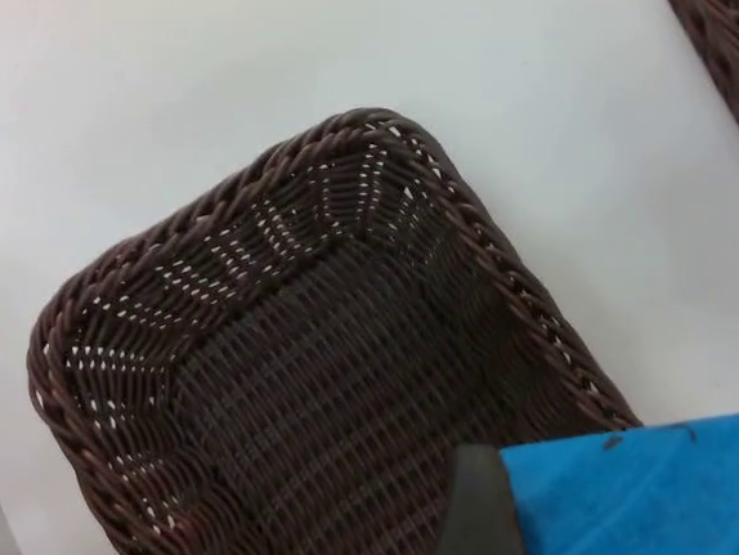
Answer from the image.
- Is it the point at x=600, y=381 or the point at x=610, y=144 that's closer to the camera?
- The point at x=600, y=381.
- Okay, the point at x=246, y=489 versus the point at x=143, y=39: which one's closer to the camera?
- The point at x=246, y=489.
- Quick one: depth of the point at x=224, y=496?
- Approximately 34.9 cm.
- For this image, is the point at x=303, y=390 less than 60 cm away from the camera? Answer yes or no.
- Yes.
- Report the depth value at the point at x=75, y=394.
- Approximately 31.8 cm.
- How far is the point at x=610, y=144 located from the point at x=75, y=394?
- Approximately 27.2 cm.
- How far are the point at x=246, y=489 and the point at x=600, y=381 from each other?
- Approximately 16.1 cm.
